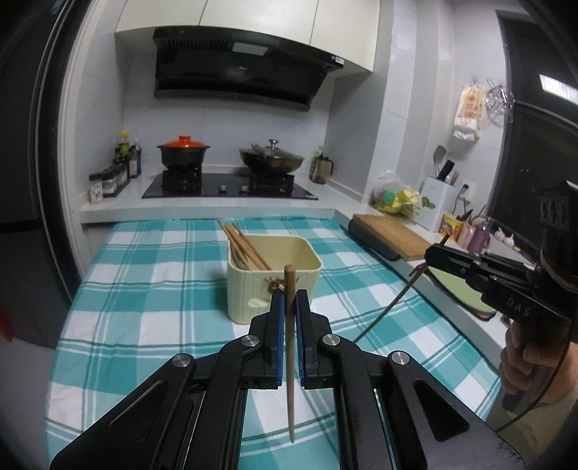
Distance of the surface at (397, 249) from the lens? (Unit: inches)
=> Estimated at 24.1 inches.
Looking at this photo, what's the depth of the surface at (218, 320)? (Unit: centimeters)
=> It's about 37.7 centimeters away.
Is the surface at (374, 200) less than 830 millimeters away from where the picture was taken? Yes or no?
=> no
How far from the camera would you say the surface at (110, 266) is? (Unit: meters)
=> I'd estimate 0.422 meters.
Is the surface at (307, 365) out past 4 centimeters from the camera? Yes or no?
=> yes
